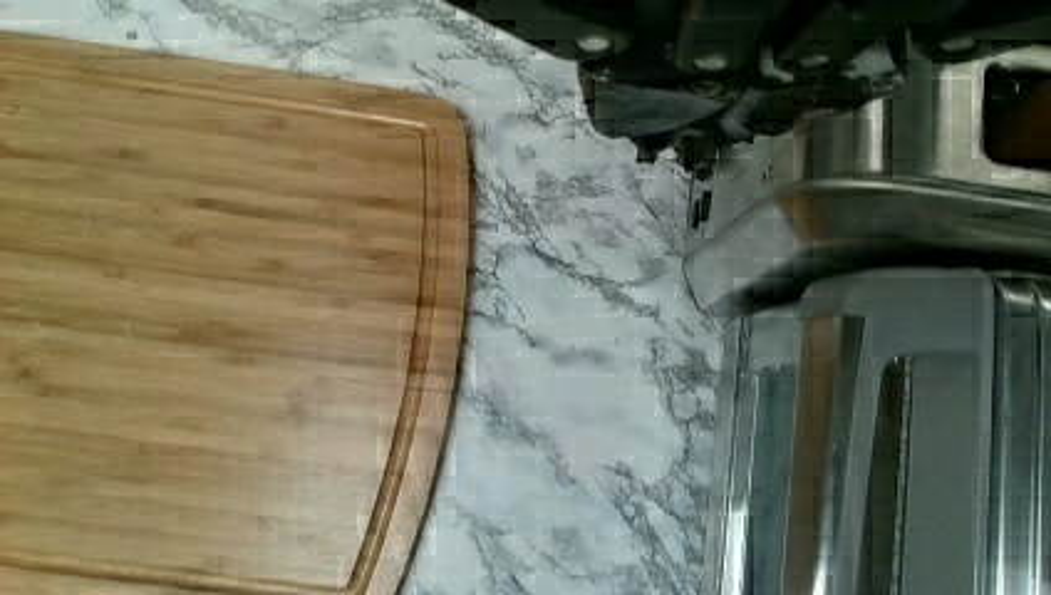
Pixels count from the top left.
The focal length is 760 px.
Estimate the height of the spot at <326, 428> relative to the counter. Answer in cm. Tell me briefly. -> It's 1.8 centimetres up.
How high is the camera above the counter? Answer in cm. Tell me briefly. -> The camera is at 43.6 centimetres.
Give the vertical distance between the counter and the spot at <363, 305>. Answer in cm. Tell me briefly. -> It's 1.8 centimetres up.
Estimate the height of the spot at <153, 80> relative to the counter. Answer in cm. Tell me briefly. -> It's 1.8 centimetres up.
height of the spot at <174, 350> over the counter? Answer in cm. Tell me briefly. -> Its height is 1.8 centimetres.
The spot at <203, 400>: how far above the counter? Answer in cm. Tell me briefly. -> Its height is 1.8 centimetres.
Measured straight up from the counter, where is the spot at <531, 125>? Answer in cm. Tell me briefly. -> It's 0.0 centimetres up.
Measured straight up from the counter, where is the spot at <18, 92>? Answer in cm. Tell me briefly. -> It's 1.7 centimetres up.
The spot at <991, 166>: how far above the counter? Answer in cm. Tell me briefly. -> It's 18.9 centimetres up.
